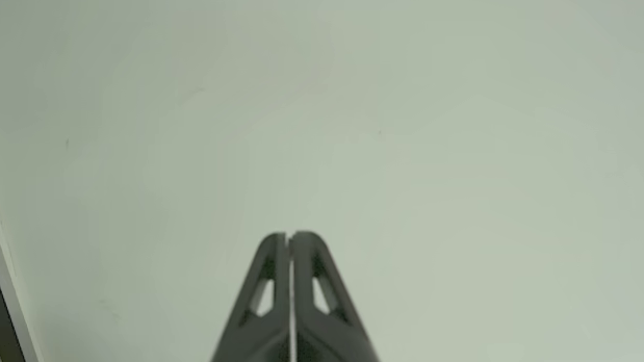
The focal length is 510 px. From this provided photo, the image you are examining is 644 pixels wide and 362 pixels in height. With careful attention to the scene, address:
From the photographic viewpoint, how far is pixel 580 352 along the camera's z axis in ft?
2.722

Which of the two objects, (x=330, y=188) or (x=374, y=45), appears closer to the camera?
(x=374, y=45)

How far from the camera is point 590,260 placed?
0.754 m

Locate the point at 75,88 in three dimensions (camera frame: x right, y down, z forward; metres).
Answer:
(-0.307, -0.116, 0.614)

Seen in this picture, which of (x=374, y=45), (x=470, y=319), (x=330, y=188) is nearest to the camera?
(x=374, y=45)

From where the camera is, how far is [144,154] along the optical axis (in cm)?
65.7

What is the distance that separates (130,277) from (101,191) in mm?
147

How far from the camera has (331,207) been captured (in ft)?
2.309

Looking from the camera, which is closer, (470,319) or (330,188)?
(330,188)

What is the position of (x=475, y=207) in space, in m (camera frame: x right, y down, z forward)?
(0.210, 0.037, 0.712)

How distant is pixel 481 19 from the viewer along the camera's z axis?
60.6cm

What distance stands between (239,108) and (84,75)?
0.195m

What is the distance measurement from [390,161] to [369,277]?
186 millimetres

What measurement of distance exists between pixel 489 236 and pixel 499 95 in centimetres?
20.5

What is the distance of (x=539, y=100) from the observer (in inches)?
25.59

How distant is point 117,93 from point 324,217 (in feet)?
1.043

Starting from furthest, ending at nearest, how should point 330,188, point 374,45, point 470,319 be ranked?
point 470,319, point 330,188, point 374,45

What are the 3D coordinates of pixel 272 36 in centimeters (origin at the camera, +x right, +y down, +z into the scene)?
(-5.9, -16.9, 60.2)

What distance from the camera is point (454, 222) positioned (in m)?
0.722

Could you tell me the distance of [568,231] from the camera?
73.2 cm

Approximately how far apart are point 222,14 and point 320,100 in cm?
15.6

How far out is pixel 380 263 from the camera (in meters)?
0.747

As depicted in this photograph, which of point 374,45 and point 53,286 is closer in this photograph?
point 374,45
